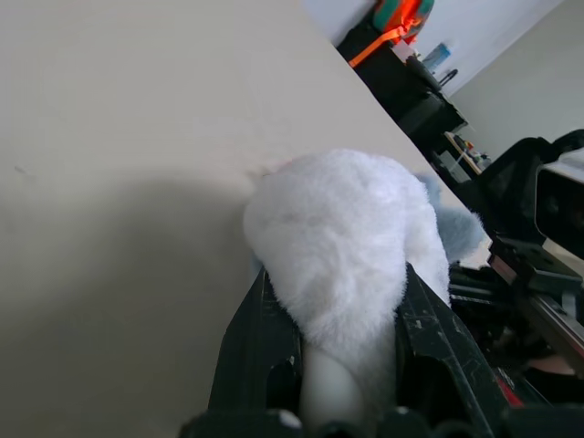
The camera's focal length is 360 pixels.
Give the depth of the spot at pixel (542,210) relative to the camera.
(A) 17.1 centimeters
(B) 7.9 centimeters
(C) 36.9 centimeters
A

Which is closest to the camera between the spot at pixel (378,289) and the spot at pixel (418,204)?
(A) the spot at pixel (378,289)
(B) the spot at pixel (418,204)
A

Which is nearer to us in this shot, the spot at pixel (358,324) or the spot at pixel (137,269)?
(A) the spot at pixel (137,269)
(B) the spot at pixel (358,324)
B

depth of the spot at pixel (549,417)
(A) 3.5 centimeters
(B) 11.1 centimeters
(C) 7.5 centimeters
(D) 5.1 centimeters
D

